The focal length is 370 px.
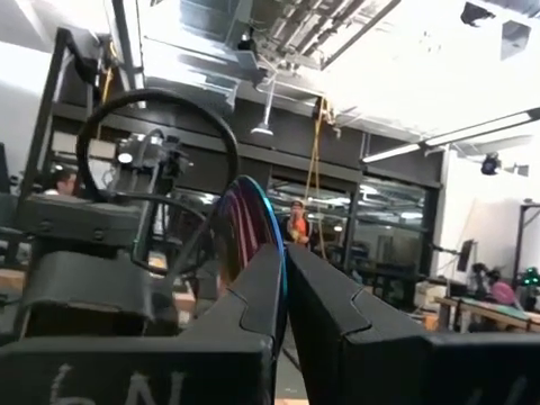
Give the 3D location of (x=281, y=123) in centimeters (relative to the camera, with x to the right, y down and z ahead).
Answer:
(15.9, -109.9, 507.8)

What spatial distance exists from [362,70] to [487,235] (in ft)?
8.565

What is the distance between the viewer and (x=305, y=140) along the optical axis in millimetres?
5135

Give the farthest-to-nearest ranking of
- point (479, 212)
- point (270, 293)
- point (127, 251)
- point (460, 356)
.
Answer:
point (479, 212)
point (127, 251)
point (270, 293)
point (460, 356)

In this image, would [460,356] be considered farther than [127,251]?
No

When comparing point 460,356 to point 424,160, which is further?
point 424,160

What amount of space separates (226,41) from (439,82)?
2.238m

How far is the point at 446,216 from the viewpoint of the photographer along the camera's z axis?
5050mm

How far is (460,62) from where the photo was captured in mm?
3420

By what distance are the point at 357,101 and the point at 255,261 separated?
15.846 ft

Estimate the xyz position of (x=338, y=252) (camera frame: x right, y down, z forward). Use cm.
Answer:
(94.4, 69.8, 516.0)

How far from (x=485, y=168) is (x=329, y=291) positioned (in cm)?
560.8

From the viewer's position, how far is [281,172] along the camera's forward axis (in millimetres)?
5034

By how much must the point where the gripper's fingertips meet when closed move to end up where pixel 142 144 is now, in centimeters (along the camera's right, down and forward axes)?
(-14.1, -7.9, 27.2)

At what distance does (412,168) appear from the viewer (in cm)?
545.3

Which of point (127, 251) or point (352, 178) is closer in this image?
point (127, 251)

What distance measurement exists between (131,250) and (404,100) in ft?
15.185

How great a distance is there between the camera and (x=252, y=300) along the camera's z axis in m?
0.069

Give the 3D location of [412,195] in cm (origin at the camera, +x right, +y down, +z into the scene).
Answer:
(209.7, -10.9, 548.4)

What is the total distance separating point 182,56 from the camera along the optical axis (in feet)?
12.868

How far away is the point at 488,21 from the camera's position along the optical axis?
259.0cm

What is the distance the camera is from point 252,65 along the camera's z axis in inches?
153.47

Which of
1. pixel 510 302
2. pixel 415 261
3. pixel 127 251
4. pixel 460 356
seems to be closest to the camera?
pixel 460 356

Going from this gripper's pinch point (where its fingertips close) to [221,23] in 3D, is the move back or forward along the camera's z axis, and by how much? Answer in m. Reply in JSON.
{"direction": "forward", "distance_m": 3.284}

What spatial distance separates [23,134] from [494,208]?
5.638 m

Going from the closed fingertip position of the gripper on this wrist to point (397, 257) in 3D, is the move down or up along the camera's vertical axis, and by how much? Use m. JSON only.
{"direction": "down", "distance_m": 0.768}

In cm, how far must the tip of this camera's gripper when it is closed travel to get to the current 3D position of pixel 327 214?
510.3
